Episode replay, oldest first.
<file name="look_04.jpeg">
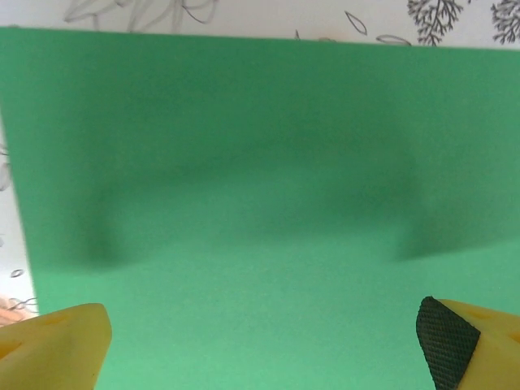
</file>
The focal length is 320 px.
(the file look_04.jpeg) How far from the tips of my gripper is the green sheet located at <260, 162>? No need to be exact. around 2 inches
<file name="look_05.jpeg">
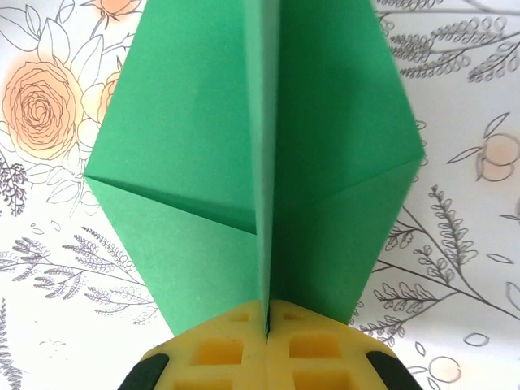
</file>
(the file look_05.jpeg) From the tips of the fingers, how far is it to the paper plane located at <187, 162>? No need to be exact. around 2 inches
